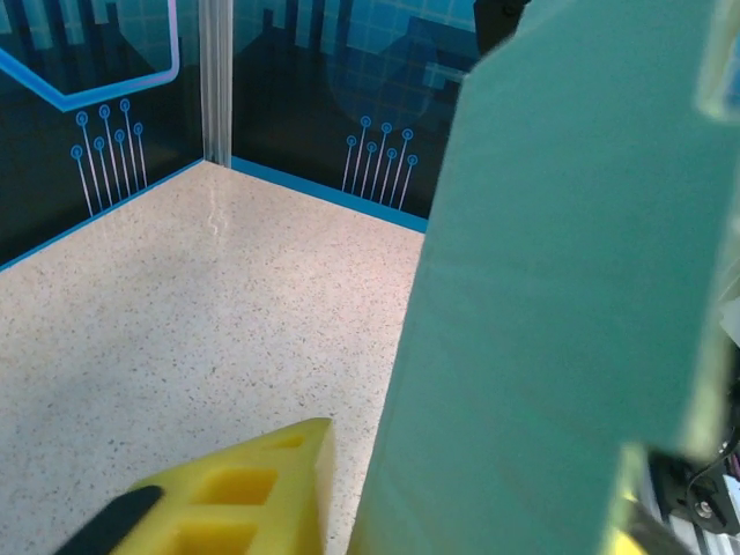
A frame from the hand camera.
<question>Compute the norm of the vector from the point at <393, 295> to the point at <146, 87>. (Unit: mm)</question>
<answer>They're about 471 mm apart.</answer>
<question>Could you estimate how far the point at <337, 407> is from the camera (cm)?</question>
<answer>That's 44.9 cm.</answer>
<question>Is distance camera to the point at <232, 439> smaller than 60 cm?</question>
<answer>yes</answer>
